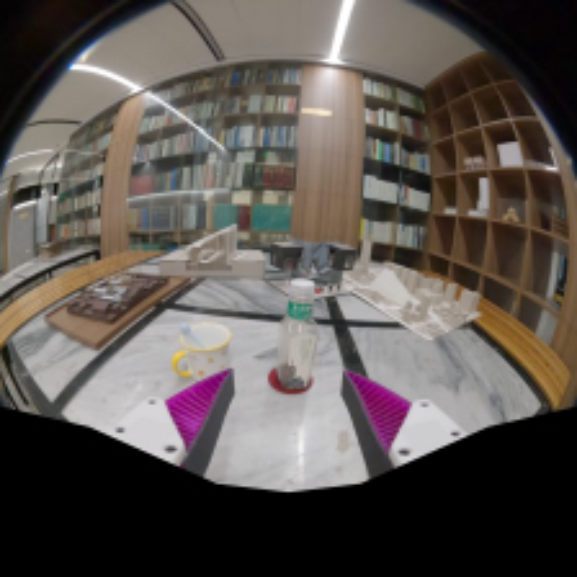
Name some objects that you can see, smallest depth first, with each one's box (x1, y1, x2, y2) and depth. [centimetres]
clear plastic bottle: [278, 278, 319, 389]; 35.0 cm
white yellow mug: [173, 322, 232, 381]; 36.6 cm
red round coaster: [268, 368, 314, 394]; 41.2 cm
white architectural model: [345, 240, 479, 340]; 70.2 cm
white architectural model: [157, 224, 265, 278]; 105.9 cm
wooden cube shelf: [453, 219, 487, 268]; 179.8 cm
wooden cube shelf: [433, 175, 456, 214]; 210.9 cm
bookshelf: [126, 62, 301, 250]; 215.8 cm
bookshelf: [361, 75, 430, 268]; 223.7 cm
wooden cube shelf: [430, 216, 456, 258]; 227.6 cm

